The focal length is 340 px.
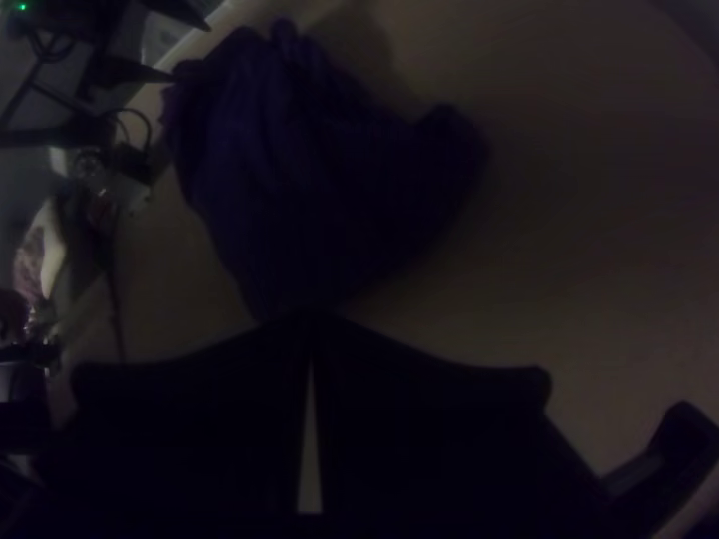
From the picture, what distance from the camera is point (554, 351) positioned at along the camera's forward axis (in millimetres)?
198

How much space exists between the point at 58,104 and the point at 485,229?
1.257 metres

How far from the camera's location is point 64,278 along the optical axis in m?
1.350

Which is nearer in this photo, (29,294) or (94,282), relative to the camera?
(94,282)

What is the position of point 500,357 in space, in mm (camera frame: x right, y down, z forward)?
(95, 61, 212)

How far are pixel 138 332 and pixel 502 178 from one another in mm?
418

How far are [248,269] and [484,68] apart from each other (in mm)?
263

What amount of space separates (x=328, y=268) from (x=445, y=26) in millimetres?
262

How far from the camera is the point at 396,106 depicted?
27.4 centimetres

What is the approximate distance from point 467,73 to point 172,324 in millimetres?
386

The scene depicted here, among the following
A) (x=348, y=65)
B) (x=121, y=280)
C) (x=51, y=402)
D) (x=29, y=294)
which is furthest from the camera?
(x=29, y=294)

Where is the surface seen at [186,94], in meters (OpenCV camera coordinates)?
(-0.170, -0.173, 0.278)

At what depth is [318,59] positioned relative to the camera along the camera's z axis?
26.0cm

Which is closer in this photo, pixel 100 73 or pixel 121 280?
pixel 100 73

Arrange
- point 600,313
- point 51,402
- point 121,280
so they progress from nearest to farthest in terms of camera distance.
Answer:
point 600,313 < point 121,280 < point 51,402

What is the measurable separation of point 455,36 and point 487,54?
0.132 ft

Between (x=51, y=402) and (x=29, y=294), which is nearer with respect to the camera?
(x=51, y=402)

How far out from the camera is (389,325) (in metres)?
0.245

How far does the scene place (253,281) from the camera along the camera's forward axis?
0.812 feet

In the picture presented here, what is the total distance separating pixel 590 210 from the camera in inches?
7.94

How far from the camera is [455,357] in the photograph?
22.3cm

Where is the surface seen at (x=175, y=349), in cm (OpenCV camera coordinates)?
(-19.2, 9.1, 32.2)

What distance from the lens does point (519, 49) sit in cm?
23.7
